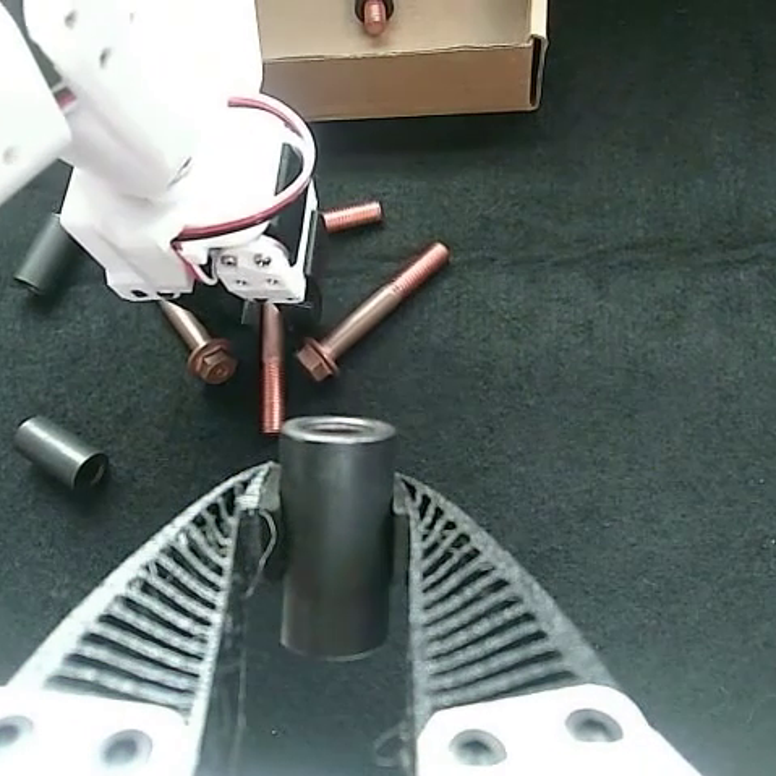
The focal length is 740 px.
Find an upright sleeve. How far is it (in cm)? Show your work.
Pixel: (336, 567)
Opposite edges: (284, 537), (392, 537)
Size in pixels = 392 − 284 = 108 px
Physical size ≈ 1.8 cm
Distance from the camera = focal length × physical size / size in pixels = 740 × 1.8 / 108 = 12.3 cm
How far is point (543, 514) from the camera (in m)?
0.264
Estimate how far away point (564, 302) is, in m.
0.292
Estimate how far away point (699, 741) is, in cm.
22.8
